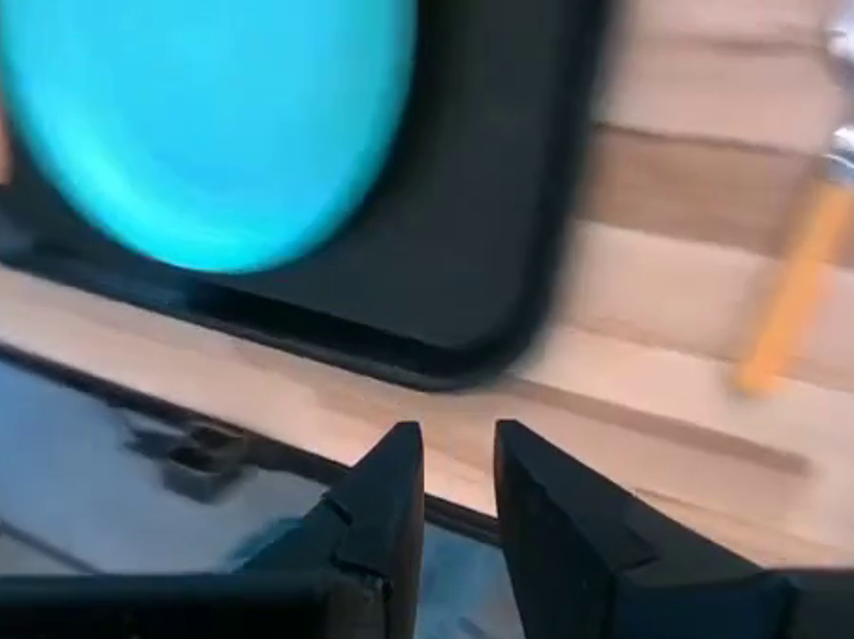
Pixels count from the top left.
Relative to the gripper's current aim, how far over and up or down is the spoon seen at (819, 206)? Answer: 15.7 cm to the right; 2.0 cm up
What is the depth gap between the gripper fingertips and the spoon seen at (819, 206), along the approach direction only? Answer: 15.5 cm
